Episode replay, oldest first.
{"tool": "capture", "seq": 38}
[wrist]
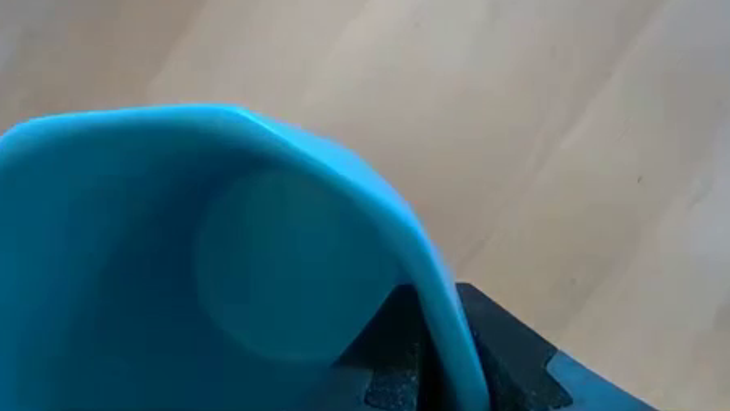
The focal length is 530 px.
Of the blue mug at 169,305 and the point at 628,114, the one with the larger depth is the point at 628,114.
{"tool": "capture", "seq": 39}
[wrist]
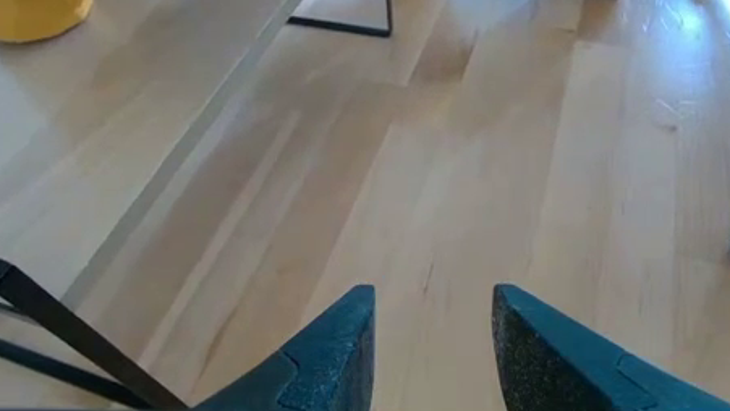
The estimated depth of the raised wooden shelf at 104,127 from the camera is 27.3cm.
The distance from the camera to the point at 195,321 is 36.7cm.
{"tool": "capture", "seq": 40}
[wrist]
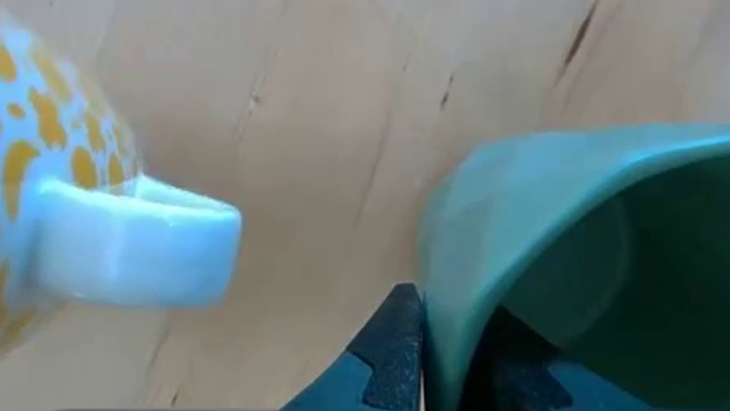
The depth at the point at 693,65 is 18.6cm.
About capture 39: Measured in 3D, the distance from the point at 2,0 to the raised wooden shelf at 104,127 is 10.2cm.
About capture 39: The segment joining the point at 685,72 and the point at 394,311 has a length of 35.7cm.
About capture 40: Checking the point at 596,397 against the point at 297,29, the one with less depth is the point at 596,397.
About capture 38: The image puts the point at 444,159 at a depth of 20.2cm.
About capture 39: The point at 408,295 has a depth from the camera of 36.3cm.
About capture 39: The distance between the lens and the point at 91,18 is 33.8cm.
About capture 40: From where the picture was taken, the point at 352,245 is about 17.4cm away.
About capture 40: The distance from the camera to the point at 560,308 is 15.7cm.
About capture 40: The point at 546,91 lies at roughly 18.0cm from the camera.
